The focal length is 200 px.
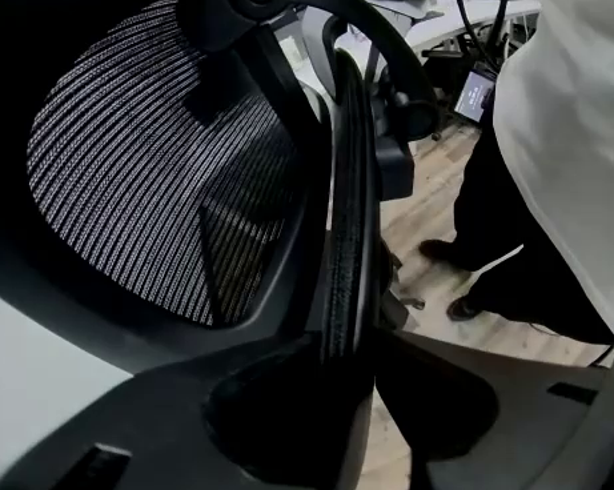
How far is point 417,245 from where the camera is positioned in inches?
43.79

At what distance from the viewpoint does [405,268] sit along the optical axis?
110.5 cm

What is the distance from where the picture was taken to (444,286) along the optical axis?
0.952 meters

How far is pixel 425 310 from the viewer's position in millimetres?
965

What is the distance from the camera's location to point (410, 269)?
42.71 inches

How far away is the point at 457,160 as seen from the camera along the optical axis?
1.156 m

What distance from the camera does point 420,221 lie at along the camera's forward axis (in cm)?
115.6

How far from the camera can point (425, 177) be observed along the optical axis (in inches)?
48.99

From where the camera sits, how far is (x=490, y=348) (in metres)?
0.721
